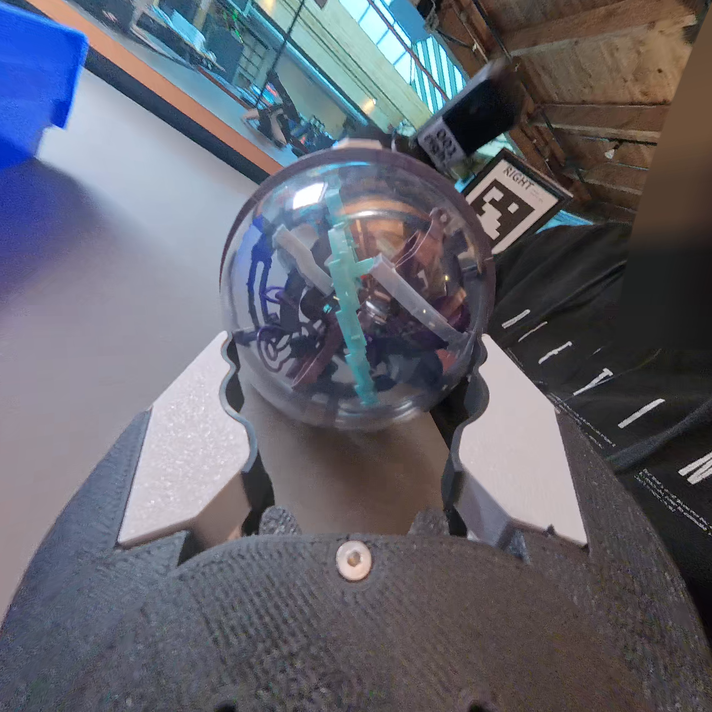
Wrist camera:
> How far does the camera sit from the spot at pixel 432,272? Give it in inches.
5.0
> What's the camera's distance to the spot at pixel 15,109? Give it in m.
0.196
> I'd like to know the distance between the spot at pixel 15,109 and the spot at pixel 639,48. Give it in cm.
513.3
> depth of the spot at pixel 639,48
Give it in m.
3.029
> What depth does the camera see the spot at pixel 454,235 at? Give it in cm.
12.8
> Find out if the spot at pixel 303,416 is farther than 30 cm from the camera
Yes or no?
no
